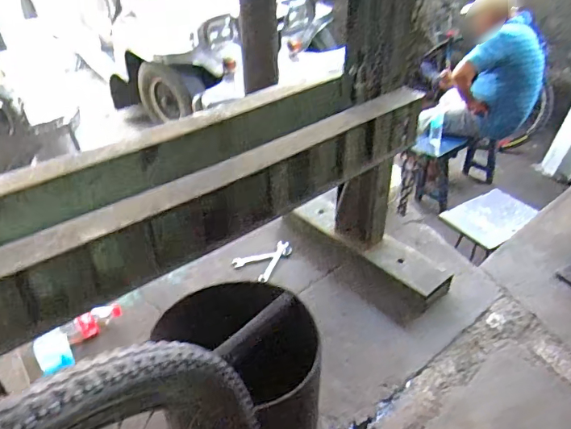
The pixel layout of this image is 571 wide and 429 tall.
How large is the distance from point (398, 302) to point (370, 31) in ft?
2.248

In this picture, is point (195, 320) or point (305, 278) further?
point (305, 278)

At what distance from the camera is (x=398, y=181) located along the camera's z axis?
122.6 cm

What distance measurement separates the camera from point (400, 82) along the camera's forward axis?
3.468 ft

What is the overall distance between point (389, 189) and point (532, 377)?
0.556 m

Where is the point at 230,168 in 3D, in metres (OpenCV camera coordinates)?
(-0.097, -0.081, 0.811)

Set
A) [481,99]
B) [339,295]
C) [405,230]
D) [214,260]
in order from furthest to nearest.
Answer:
1. [481,99]
2. [405,230]
3. [214,260]
4. [339,295]

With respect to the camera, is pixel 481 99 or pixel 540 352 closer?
pixel 540 352

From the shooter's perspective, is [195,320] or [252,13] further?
[252,13]

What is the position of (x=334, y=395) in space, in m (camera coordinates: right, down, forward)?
(0.107, 0.398, 1.019)

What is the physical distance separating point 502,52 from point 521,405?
6.831 feet

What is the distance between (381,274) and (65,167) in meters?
0.827

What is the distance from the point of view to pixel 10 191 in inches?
30.71

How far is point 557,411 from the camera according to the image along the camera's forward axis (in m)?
1.011

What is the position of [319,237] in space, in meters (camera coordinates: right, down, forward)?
(0.107, 0.072, 1.445)

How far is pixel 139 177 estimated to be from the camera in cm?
88.5

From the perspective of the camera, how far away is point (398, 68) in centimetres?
102.7

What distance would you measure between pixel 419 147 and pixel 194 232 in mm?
2308

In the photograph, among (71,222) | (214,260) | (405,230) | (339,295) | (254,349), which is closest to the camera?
(71,222)

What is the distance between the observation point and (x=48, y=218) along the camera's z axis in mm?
795

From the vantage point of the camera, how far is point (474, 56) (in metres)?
2.586

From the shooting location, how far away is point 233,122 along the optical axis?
1.003 metres

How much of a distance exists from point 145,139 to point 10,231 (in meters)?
0.283
